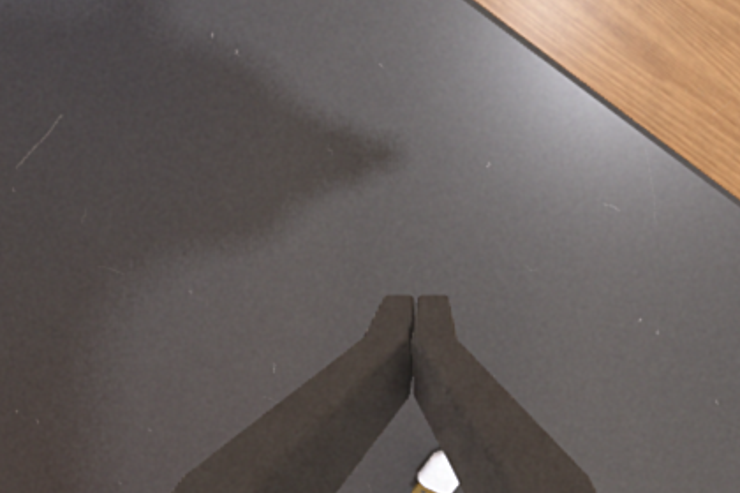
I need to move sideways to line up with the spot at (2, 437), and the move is 207 mm left.
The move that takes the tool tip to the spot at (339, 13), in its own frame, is 35 mm left, 55 mm up and 123 mm forward.
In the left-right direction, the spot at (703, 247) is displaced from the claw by 107 mm right.
